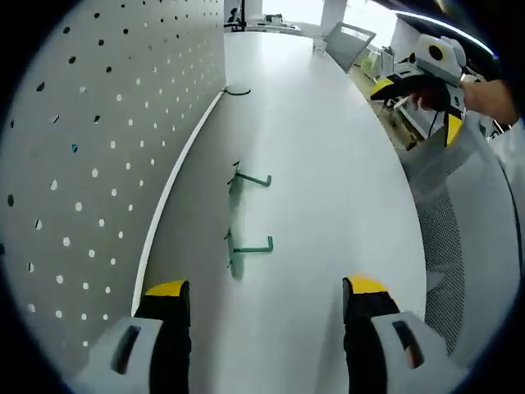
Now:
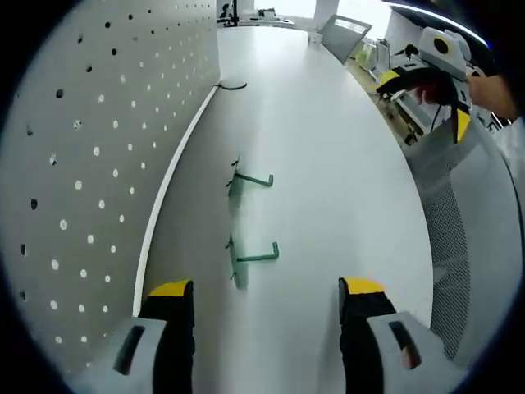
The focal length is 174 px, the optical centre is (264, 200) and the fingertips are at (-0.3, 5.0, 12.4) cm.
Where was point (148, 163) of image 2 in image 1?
[157, 160]
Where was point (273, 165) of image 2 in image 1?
[273, 167]
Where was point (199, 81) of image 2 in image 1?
[206, 86]
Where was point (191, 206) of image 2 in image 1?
[194, 201]
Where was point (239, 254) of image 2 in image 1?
[236, 246]
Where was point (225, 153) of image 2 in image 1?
[227, 154]
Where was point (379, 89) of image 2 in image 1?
[373, 96]
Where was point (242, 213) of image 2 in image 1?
[241, 209]
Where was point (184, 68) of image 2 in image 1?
[192, 74]
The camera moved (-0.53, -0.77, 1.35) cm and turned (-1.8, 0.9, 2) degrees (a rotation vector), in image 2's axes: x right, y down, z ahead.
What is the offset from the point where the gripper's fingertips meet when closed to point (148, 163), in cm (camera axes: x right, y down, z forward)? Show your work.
Match in image 1: (157, 160)
Lens distortion: too large to triangulate
Depth: about 13.6 cm
Right of the camera: about -11.0 cm
Down from the camera: about -3.5 cm
From the fingertips = (right, down, depth) - fingertips = (-11.0, -3.5, 13.6) - (-0.3, 5.0, 12.4) = (-10.7, -8.5, 1.2) cm
Would closing now pinch that exact spot? no
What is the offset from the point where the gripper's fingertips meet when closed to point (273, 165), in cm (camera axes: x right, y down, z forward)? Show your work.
Match in image 1: (273, 167)
Lens distortion: small
Without the rotation = (273, 167) rotated by (1.8, -0.9, -2) degrees = (269, 161)
Shift in x = 269 - 273 = -4 px, too small to triangulate
Depth: about 19.5 cm
Right of the camera = (x - centre x) * depth / focal length = (273 - 264) * 19.5 / 174 = 1.0 cm
Down from the camera = (y - centre y) * depth / focal length = (165 - 200) * 19.5 / 174 = -3.9 cm
From the fingertips = (right, down, depth) - fingertips = (1.0, -3.9, 19.5) - (-0.3, 5.0, 12.4) = (1.3, -8.9, 7.1) cm
Would closing now pinch that exact spot? no
